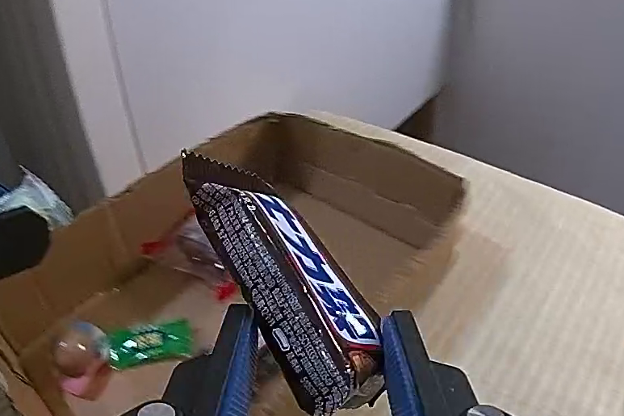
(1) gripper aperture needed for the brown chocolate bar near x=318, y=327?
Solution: 2.2 cm
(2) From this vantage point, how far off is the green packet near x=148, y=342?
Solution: 25.5 cm
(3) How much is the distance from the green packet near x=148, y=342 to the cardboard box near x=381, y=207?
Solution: 17.4 cm
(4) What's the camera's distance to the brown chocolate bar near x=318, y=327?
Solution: 10.5 cm
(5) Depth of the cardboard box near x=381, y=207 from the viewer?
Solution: 33.4 cm
